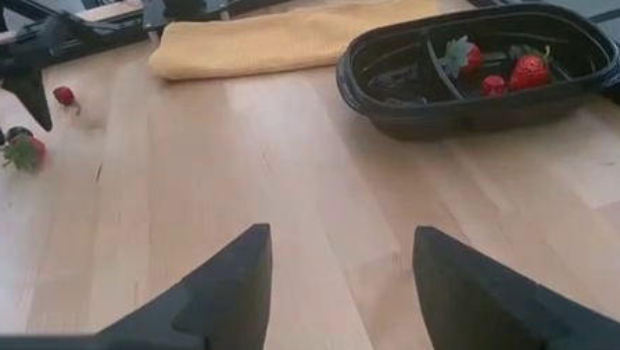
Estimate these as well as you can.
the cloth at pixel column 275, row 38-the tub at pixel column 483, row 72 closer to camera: the tub
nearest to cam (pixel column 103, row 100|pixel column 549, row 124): pixel column 549, row 124
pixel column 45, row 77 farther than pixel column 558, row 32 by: 0.176 m
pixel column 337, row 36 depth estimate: 0.540 m
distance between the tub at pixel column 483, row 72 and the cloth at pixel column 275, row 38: 0.254 m
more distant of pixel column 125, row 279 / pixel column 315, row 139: pixel column 315, row 139
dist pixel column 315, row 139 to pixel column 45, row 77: 0.432 m
